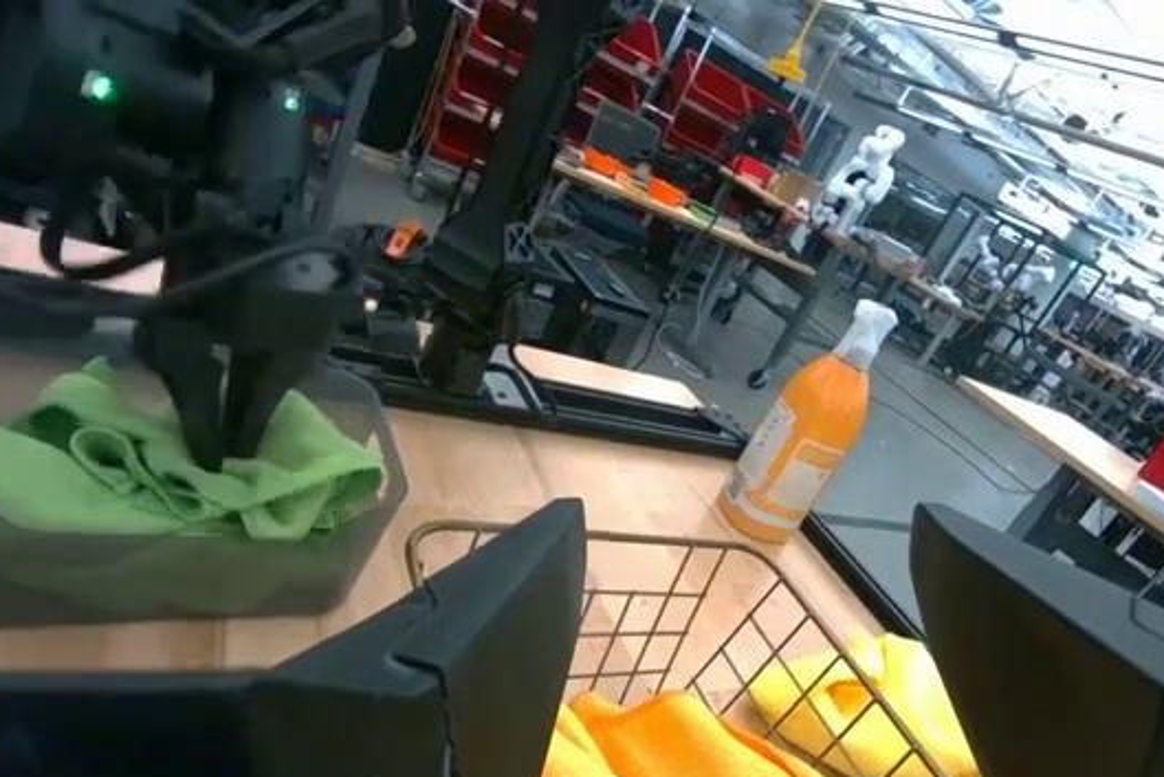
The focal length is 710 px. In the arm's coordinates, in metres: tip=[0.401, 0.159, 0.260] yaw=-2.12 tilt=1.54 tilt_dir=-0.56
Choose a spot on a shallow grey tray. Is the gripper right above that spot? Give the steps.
Shallow grey tray: pixel (174, 577)
Going straight down, the gripper lands: below the picture
Gap right in the picture ≈ -0.179 m
Gap up in the picture ≈ 0.186 m
Picture right, in the arm's axes = (cos(yaw), sin(yaw)) = (cos(-2.12), sin(-2.12)) = (-0.522, -0.853)
Picture up, in the arm's axes = (-sin(yaw), cos(yaw)) = (0.853, -0.522)
Move = gap right · picture right + gap up · picture up = -0.179 · (-0.522, -0.853) + 0.186 · (0.853, -0.522) = (0.252, 0.056) m
New position = tip + move = (0.401, 0.159) + (0.252, 0.056) = (0.653, 0.215) m
Distance to move = √(0.252² + 0.056²) = 0.258 m
Lined up (within 0.02 m)? 0.258 ≥ 0.02, so no
